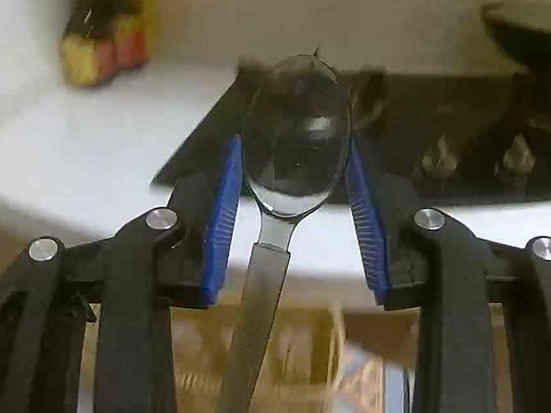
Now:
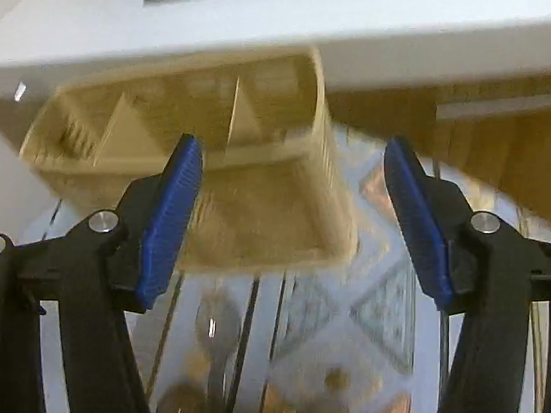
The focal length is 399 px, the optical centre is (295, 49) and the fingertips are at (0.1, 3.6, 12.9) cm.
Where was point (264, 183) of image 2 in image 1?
[280, 411]
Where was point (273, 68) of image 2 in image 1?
[292, 330]
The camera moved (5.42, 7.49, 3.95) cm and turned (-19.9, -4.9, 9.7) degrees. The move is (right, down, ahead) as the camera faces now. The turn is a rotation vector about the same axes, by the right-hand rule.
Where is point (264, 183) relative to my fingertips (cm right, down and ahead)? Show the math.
In image 1: (280, 411)
Lens distortion: too large to triangulate
Estimated depth ≈ 17.9 cm
Right of the camera ≈ -1.5 cm
Down from the camera ≈ 6.3 cm
Offset = (right, down, depth) − fingertips = (-1.5, 6.3, 17.9) − (0.1, 3.6, 12.9) = (-1.6, 2.7, 5.0) cm
If I closed now, would that point be between the fingertips? no
